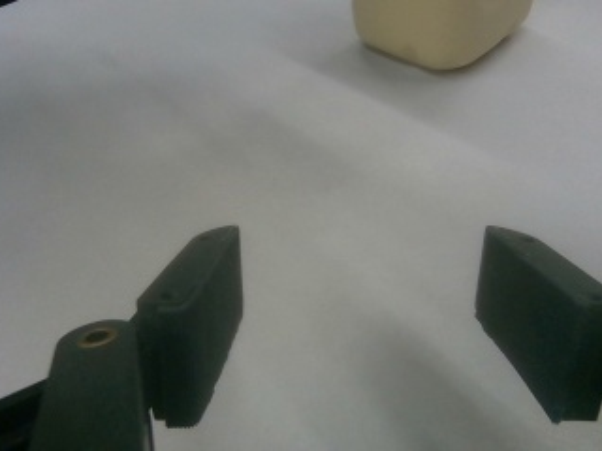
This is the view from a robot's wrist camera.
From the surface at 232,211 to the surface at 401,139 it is 0.088m.
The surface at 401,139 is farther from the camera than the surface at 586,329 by 0.136m.
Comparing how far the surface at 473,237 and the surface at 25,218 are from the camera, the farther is the surface at 25,218.
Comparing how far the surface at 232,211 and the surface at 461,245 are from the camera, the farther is the surface at 232,211.
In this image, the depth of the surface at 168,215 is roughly 0.196m.
